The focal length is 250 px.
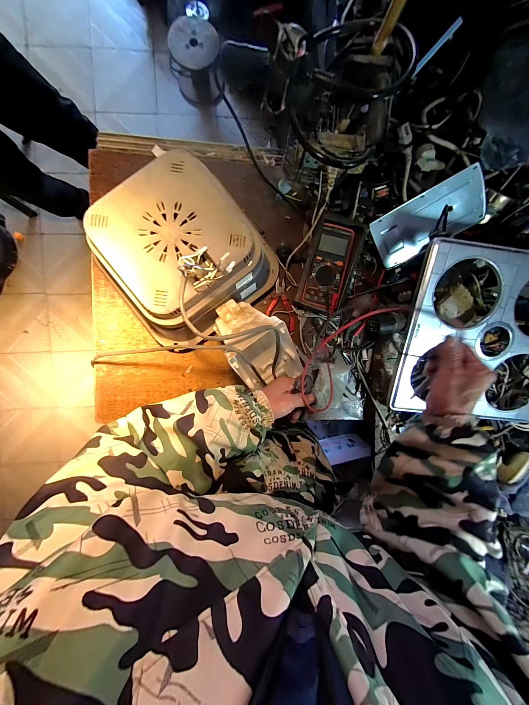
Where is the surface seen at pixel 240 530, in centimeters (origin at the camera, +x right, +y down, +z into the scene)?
(-2.3, 17.5, 24.4)

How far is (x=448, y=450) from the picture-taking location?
1.078 feet

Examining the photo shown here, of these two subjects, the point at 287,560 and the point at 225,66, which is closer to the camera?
the point at 287,560

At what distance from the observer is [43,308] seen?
1.19 metres

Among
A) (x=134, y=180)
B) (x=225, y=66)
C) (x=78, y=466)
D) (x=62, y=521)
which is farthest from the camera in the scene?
(x=225, y=66)

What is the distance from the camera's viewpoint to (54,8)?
3.688ft

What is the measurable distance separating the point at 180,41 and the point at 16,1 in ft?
2.43

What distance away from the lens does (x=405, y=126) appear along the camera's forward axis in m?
0.46

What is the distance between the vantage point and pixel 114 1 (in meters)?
1.17

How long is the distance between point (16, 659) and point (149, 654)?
0.248 feet

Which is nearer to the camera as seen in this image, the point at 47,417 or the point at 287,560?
the point at 287,560

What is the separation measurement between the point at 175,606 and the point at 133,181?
21.47 inches

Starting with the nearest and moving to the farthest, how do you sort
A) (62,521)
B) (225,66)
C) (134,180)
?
(62,521), (134,180), (225,66)

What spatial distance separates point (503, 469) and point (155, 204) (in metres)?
0.93

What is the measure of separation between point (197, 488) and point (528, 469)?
27.86 inches

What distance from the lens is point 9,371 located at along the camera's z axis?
1150mm

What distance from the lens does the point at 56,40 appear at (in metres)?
1.13

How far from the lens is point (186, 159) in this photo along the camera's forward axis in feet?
1.38

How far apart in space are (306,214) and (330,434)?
118.1 centimetres

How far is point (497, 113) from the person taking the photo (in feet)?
1.59

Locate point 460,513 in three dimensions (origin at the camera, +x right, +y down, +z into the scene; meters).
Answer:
(0.247, 0.203, 0.314)

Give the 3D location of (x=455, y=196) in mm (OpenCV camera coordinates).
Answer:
(384, -315, 502)
